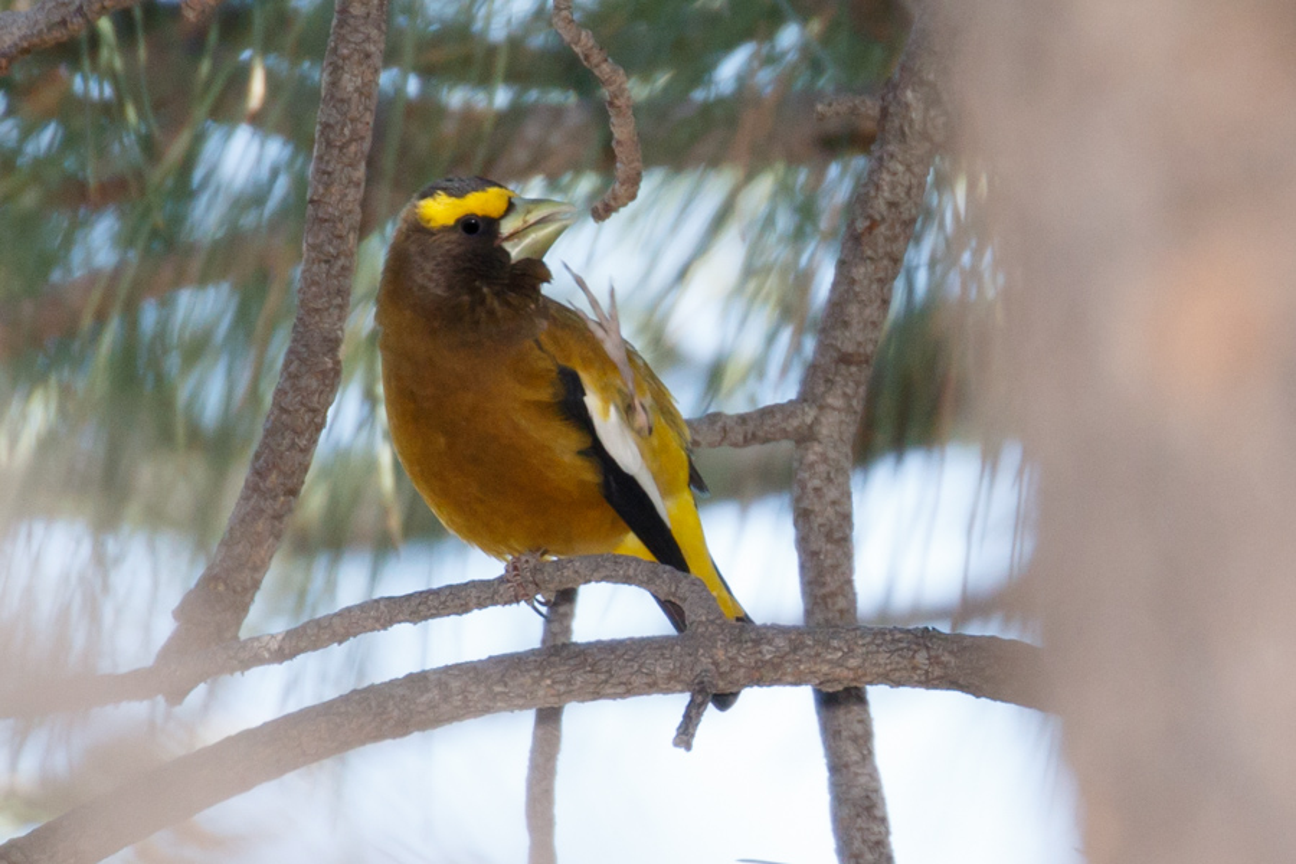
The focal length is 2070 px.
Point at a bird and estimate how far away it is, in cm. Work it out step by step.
Position in the image: (530, 398)
Edge pixels: (405, 208), (733, 696)
Apparent size = √((733 − 405)² + (696 − 208)²) = 588 px
True size ≈ 15.5 cm
Distance = focal length × true size / apparent size = 2070 × 15.5 / 588 = 54.6 cm
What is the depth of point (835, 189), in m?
0.53
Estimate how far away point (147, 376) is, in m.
0.48
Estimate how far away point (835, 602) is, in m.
0.49
